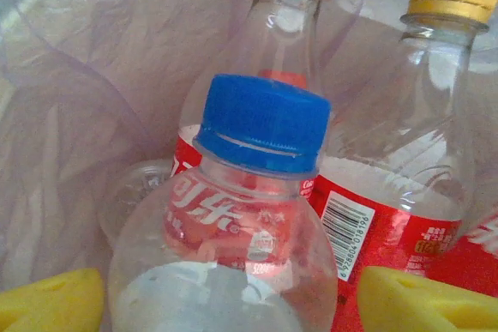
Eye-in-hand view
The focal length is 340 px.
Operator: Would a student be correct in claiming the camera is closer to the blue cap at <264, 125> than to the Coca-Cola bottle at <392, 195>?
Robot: yes
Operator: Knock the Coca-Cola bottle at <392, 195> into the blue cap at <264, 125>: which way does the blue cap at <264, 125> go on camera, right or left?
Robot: left
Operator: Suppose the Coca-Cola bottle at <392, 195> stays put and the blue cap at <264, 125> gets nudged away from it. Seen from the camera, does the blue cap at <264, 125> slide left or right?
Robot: left
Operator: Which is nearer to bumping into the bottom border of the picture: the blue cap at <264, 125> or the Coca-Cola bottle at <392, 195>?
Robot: the Coca-Cola bottle
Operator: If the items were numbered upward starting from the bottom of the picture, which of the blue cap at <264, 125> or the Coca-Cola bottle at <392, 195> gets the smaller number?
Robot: the Coca-Cola bottle
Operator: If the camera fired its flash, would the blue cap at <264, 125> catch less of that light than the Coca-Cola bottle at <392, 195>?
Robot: no
